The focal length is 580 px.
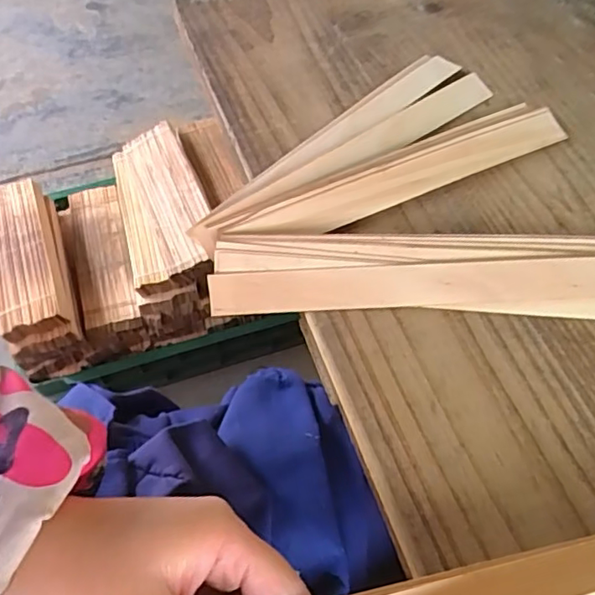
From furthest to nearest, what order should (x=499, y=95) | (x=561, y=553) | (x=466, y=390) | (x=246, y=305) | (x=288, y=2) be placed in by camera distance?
1. (x=288, y=2)
2. (x=499, y=95)
3. (x=246, y=305)
4. (x=466, y=390)
5. (x=561, y=553)

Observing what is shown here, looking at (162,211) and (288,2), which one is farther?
(162,211)

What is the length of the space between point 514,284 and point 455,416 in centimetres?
8.4

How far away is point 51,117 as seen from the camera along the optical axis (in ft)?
3.74

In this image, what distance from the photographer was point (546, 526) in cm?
25.6

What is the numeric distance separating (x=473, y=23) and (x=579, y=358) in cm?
30.2

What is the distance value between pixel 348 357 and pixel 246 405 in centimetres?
10.9

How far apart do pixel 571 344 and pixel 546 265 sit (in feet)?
0.15

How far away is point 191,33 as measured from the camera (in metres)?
0.47

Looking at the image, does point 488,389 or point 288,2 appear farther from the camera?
point 288,2

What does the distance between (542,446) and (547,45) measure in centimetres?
32.4

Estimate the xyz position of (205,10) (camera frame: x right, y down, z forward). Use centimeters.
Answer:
(-7.6, -23.9, 48.4)

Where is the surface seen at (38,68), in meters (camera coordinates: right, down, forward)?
(-0.539, -0.478, 1.213)

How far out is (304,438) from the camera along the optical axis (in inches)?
14.07

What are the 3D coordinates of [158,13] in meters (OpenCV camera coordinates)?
(-0.311, -0.635, 1.304)

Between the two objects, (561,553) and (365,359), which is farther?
(365,359)

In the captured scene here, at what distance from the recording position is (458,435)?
27.9 centimetres

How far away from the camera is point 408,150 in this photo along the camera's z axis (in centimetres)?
37.5

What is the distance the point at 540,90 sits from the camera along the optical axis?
1.375 feet

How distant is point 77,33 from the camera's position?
1.27 m

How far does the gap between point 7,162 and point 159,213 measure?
1.719 feet

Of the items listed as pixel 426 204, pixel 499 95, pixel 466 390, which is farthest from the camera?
pixel 499 95

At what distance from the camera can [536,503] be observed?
26.2 cm
